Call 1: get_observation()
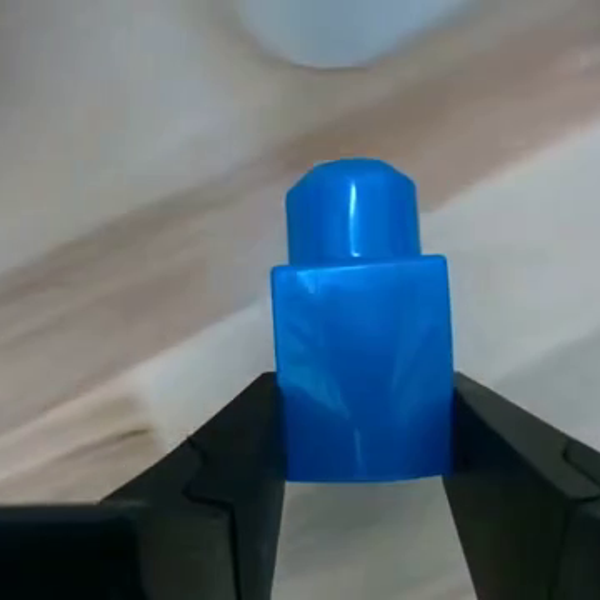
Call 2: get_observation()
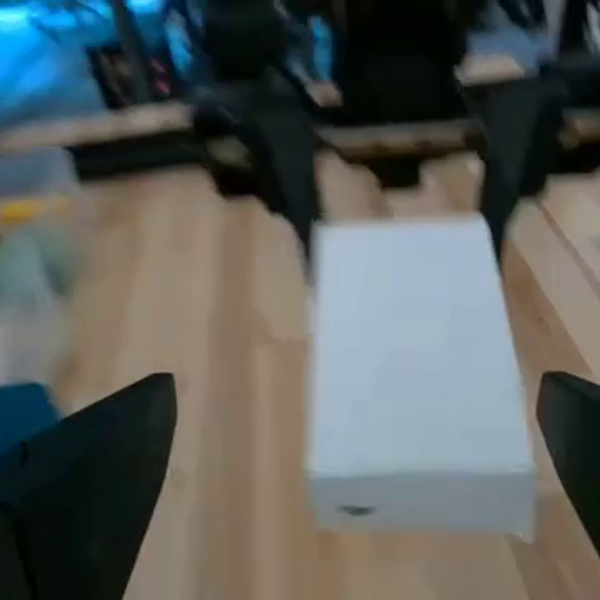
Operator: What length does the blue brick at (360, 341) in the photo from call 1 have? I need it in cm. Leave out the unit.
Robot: 5.5
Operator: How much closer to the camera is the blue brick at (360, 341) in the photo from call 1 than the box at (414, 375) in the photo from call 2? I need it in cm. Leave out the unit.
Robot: 6.4
